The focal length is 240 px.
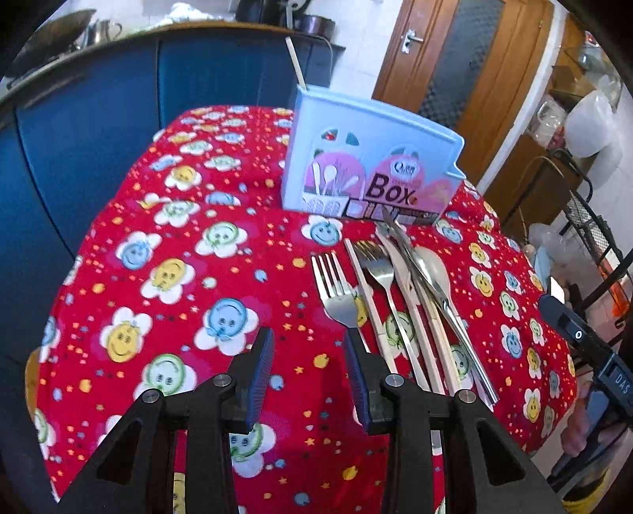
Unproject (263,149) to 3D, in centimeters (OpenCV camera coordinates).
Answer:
(-6.2, -15.8, 28.5)

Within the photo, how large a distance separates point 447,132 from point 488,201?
4.345 ft

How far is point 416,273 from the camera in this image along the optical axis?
194 millimetres

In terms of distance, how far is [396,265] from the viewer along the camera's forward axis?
18.6 centimetres

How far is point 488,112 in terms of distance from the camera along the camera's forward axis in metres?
0.92

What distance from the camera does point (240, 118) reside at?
348 millimetres

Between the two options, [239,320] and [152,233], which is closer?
[239,320]

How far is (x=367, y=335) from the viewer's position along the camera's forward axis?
159mm

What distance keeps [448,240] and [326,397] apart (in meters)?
0.22

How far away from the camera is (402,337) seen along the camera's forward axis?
0.16m

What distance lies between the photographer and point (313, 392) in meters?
0.13

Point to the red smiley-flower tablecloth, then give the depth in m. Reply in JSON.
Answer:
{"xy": [166, 245], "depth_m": 0.170}

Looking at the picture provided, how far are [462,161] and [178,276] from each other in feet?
5.46

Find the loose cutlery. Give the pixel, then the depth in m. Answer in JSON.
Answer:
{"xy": [386, 284], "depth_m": 0.177}

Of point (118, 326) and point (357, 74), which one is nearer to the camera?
point (118, 326)

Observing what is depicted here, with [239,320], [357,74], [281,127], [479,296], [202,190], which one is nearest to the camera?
[239,320]

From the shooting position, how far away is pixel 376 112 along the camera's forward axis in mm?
153

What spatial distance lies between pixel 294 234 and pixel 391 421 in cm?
16.4

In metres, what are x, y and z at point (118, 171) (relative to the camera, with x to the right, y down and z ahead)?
(-0.499, -0.259, 0.448)

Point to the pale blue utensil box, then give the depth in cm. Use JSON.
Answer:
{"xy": [368, 174], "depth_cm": 19.7}
